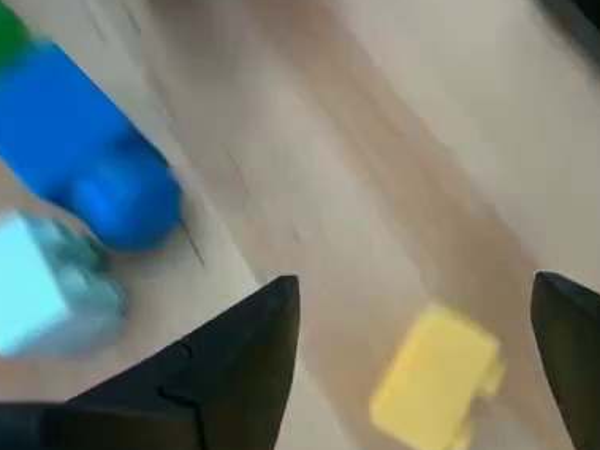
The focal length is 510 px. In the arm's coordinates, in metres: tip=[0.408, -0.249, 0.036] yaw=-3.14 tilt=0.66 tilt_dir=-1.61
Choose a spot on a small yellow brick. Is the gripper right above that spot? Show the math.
Small yellow brick: at (436, 379)
Where the gripper would land: (402, 316)
Offset right in the picture ≈ 0.005 m
Offset up in the picture ≈ -0.018 m
Picture right, in the arm's axes = (cos(yaw), sin(yaw)) = (cos(-3.14), sin(-3.14)) = (-1.000, -0.002)
Picture up, in the arm's axes = (-sin(yaw), cos(yaw)) = (0.002, -1.000)
Move = offset right × picture right + offset up × picture up = 0.005 × (-1.000, -0.002) + (-0.018) × (0.002, -1.000) = (-0.005, 0.018) m
Target = tip + move = (0.408, -0.249) + (-0.005, 0.018) = (0.403, -0.231) m
Distance to move = √((-0.005)² + 0.018²) = 0.019 m
Lined up (within 0.02 m)? 0.019 < 0.02, so yes
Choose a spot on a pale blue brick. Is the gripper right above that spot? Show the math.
Pale blue brick: at (29, 282)
Where the gripper would land: (402, 316)
Offset right in the picture ≈ -0.094 m
Offset up in the picture ≈ 0.004 m
Picture right, in the arm's axes = (cos(yaw), sin(yaw)) = (cos(-3.14), sin(-3.14)) = (-1.000, -0.002)
Picture up, in the arm's axes = (-sin(yaw), cos(yaw)) = (0.002, -1.000)
Move = offset right × picture right + offset up × picture up = -0.094 × (-1.000, -0.002) + 0.004 × (0.002, -1.000) = (0.094, -0.004) m
Target = tip + move = (0.408, -0.249) + (0.094, -0.004) = (0.502, -0.253) m
Distance to move = √(0.094² + (-0.004)²) = 0.094 m
Lined up (within 0.02 m)? 0.094 ≥ 0.02, so no
